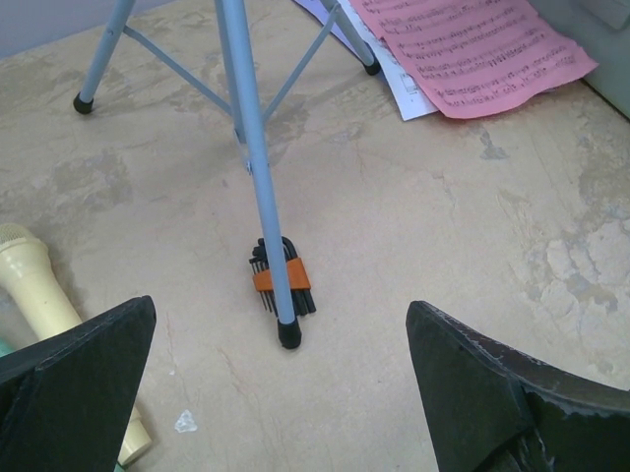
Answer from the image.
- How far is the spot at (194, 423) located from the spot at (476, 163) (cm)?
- About 38.7 cm.
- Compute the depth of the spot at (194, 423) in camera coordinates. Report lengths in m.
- About 0.331 m.
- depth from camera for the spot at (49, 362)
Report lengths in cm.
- About 8.6 cm.
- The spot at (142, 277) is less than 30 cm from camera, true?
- No.
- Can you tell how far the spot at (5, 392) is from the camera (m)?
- About 0.071 m.
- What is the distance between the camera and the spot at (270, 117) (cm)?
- About 49.3 cm.
